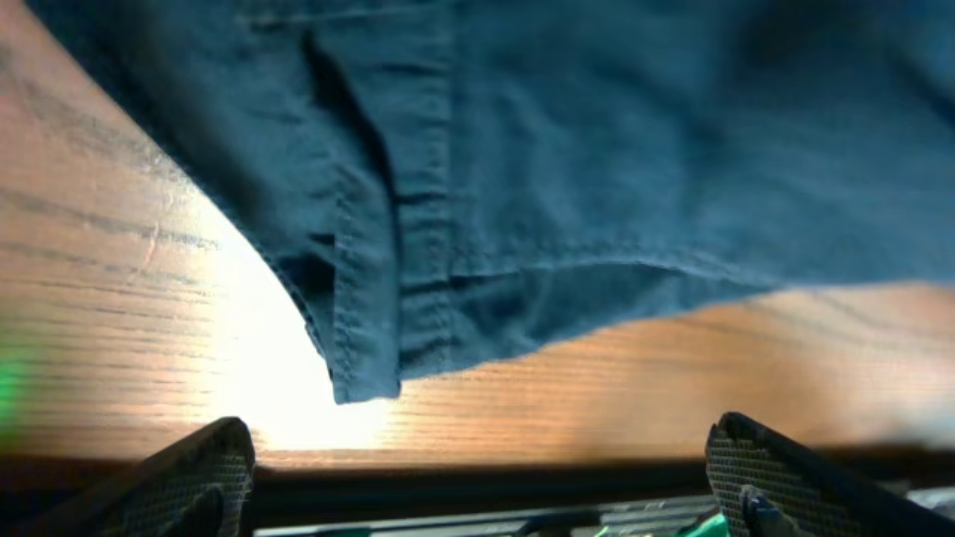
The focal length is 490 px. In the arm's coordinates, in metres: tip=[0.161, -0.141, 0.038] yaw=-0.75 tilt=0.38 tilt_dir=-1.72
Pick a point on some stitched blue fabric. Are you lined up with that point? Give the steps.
Stitched blue fabric: at (509, 173)
Going straight down, the gripper lands at: (454, 341)
Gap right in the picture ≈ 0.015 m
Gap up in the picture ≈ 0.033 m
Picture right, in the arm's axes = (cos(yaw), sin(yaw)) = (cos(-0.75), sin(-0.75)) = (0.732, -0.682)
Picture up, in the arm's axes = (-sin(yaw), cos(yaw)) = (0.682, 0.732)
Move = gap right × picture right + gap up × picture up = 0.015 × (0.732, -0.682) + 0.033 × (0.682, 0.732) = (0.033, 0.014) m
Target = tip + move = (0.161, -0.141) + (0.033, 0.014) = (0.194, -0.127) m
Length of the move = √(0.033² + 0.014²) = 0.036 m
Lined up (within 0.02 m)? 0.036 ≥ 0.02, so no
